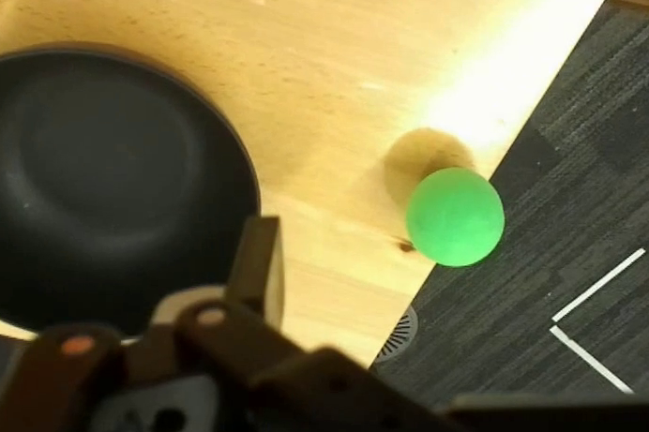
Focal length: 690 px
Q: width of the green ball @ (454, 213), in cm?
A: ~6.1 cm
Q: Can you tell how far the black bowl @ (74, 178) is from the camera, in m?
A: ~0.408 m
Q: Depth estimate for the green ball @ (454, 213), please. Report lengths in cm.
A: ~41.4 cm
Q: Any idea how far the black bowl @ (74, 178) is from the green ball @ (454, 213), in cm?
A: ~22.7 cm
